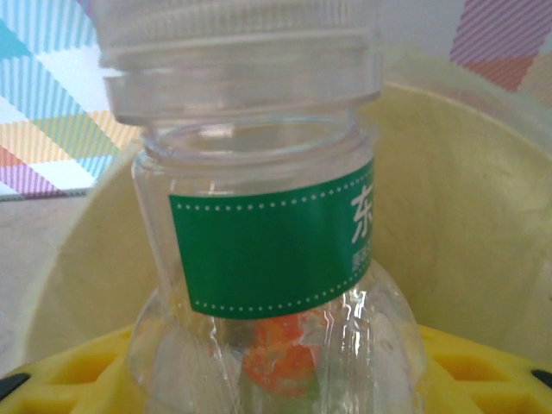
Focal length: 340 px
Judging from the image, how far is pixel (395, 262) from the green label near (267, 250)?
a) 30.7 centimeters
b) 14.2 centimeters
a
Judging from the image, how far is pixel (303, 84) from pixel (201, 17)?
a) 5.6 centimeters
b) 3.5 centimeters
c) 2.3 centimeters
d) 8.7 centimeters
c
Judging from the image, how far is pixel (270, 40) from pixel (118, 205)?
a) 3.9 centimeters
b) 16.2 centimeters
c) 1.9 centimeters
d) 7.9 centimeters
b
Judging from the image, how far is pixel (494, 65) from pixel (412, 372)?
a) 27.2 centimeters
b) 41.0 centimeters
b
